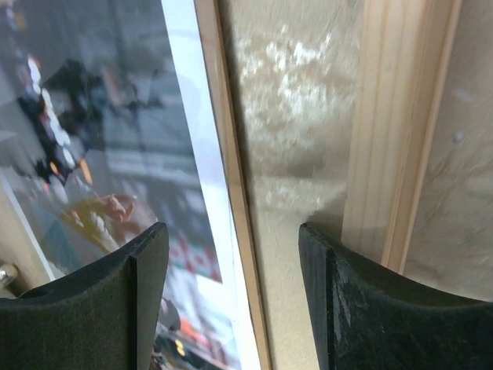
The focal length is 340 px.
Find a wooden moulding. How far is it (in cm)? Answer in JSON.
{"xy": [408, 25], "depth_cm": 8.9}
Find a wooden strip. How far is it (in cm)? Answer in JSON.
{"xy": [237, 186], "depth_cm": 16.0}
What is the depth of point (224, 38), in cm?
13.2
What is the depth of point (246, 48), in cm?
12.9
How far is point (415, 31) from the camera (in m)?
0.09
